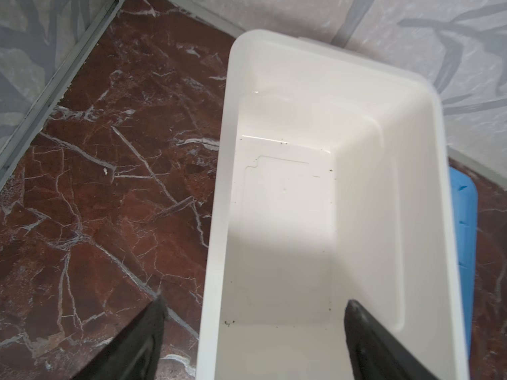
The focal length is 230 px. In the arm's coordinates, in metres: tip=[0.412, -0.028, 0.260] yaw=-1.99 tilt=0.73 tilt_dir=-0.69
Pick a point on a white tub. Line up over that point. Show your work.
White tub: pixel (332, 224)
Where the gripper would land: (211, 263)
Offset right in the picture ≈ 0.200 m
Offset up in the picture ≈ 0.055 m
Picture right, in the arm's axes = (cos(yaw), sin(yaw)) = (cos(-1.99), sin(-1.99)) = (-0.407, -0.913)
Picture up, in the arm's axes = (-sin(yaw), cos(yaw)) = (0.913, -0.407)
Move = offset right × picture right + offset up × picture up = 0.200 × (-0.407, -0.913) + 0.055 × (0.913, -0.407) = (-0.031, -0.205) m
Goal = tip + move = (0.412, -0.028) + (-0.031, -0.205) = (0.381, -0.233) m
Length of the move = √((-0.031)² + (-0.205)²) = 0.207 m
Already lined up (within 0.02 m)? 0.207 ≥ 0.02, so no
